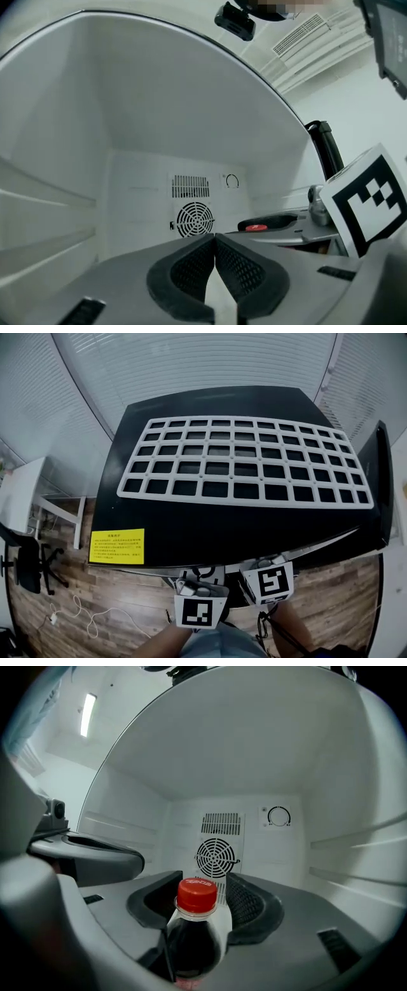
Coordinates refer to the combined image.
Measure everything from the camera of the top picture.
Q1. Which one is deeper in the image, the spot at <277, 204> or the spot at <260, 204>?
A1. the spot at <260, 204>

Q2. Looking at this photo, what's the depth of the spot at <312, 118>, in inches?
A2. 51.2 inches

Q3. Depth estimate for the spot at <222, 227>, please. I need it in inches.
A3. 9.8 inches

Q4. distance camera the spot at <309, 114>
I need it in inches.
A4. 53.4 inches

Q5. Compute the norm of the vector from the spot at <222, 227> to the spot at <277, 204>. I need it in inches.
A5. 5.7 inches

